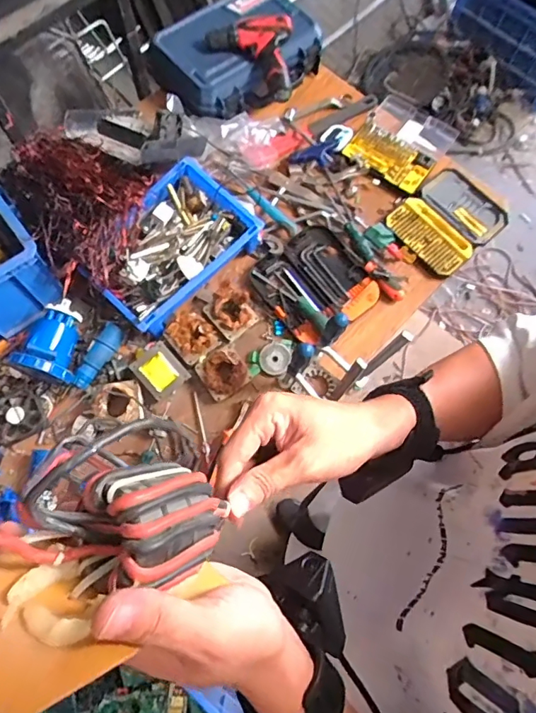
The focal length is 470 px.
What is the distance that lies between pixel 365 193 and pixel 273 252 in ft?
0.928

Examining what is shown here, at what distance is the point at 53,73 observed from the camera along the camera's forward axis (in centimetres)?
132.6

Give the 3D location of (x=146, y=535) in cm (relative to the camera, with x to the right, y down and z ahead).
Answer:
(-5.1, 7.5, 19.7)

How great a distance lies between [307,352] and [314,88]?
2.828ft

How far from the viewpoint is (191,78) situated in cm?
104.7

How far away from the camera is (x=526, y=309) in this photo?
1933 millimetres

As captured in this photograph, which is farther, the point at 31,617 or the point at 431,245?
the point at 431,245

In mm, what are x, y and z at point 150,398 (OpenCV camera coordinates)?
(-217, 78, 864)

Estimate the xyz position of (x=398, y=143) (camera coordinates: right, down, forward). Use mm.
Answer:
(316, -517, 1132)

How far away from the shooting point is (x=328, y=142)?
1103 mm

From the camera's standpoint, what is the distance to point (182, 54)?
3.477 feet

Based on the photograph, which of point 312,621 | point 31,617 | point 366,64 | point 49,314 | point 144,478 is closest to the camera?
point 31,617

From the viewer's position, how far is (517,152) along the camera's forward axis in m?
2.434

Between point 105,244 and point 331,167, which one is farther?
point 331,167

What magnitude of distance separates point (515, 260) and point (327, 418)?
2.068 metres

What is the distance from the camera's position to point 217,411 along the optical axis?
2.929ft

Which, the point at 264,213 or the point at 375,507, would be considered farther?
the point at 264,213

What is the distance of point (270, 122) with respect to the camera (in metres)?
1.047

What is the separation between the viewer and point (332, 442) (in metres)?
0.304

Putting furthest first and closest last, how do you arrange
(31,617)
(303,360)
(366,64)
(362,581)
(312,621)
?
(366,64)
(303,360)
(362,581)
(312,621)
(31,617)

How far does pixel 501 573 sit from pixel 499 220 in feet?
3.182

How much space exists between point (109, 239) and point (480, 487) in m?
0.781
